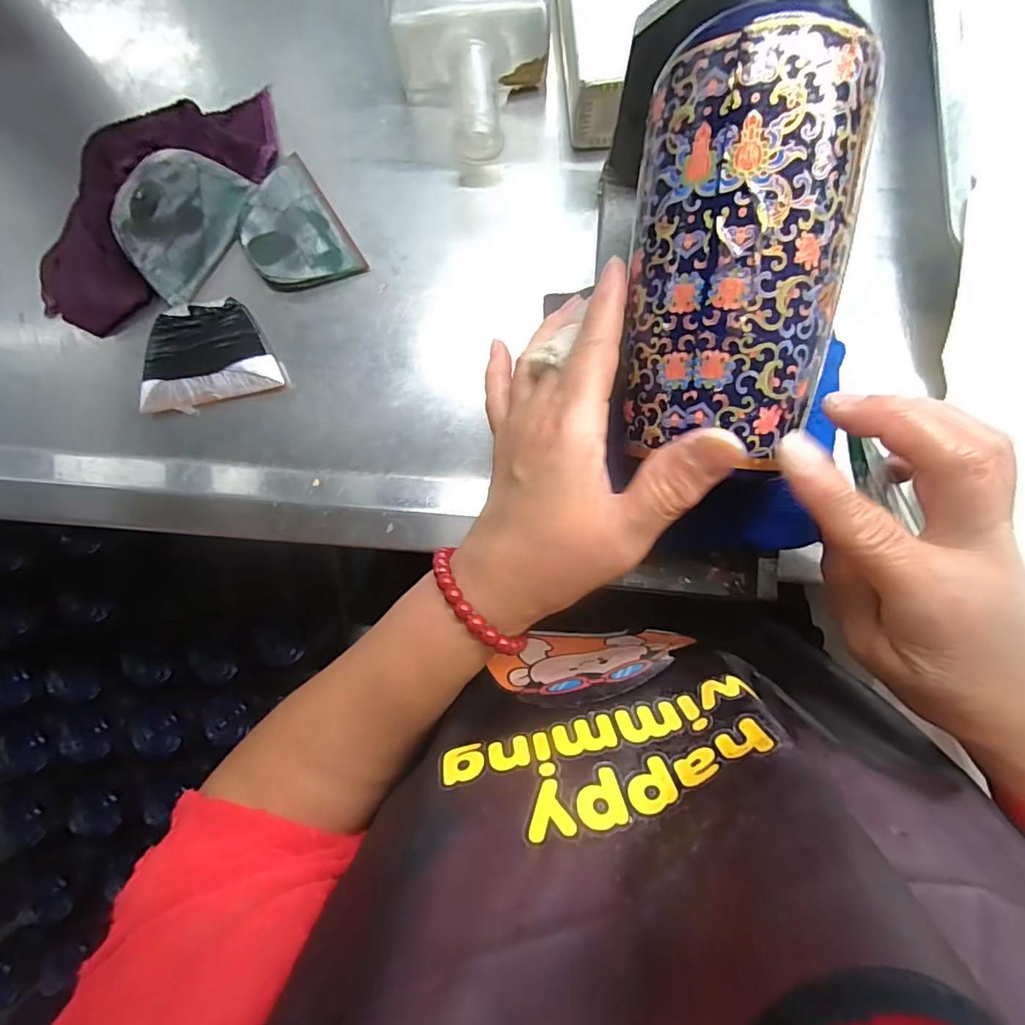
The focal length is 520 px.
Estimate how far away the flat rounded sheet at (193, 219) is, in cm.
31.2
